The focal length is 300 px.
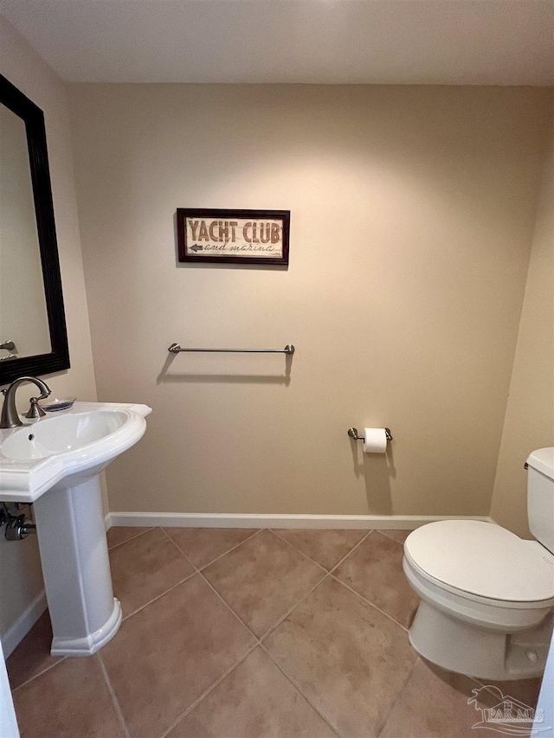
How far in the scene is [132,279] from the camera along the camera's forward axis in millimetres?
1479

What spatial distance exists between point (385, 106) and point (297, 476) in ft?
6.10

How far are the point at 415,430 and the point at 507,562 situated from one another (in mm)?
689

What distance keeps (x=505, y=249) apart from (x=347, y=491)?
148cm

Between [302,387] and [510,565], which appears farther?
[302,387]

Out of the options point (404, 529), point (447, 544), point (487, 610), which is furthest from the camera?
point (404, 529)

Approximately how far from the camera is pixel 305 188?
139 cm

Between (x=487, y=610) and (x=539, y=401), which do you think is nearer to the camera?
(x=487, y=610)

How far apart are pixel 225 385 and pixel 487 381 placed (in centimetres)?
138

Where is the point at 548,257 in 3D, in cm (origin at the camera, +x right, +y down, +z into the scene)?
(123, -51, 135)

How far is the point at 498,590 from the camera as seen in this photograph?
3.03 ft

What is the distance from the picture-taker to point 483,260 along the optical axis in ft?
4.76

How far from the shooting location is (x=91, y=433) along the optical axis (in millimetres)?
1163

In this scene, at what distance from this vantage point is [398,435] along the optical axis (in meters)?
1.63

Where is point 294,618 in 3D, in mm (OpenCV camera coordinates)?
(73, 1032, 1232)

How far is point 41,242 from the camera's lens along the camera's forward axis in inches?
49.4

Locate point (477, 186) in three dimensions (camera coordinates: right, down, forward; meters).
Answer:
(0.94, -0.85, 1.39)

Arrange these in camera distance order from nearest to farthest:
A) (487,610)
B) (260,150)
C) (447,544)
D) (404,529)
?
1. (487,610)
2. (447,544)
3. (260,150)
4. (404,529)

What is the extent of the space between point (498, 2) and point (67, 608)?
2538mm

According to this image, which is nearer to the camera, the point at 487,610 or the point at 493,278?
the point at 487,610

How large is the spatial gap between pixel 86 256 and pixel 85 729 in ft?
5.83

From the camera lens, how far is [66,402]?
3.86 ft

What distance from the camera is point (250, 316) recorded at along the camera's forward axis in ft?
4.95
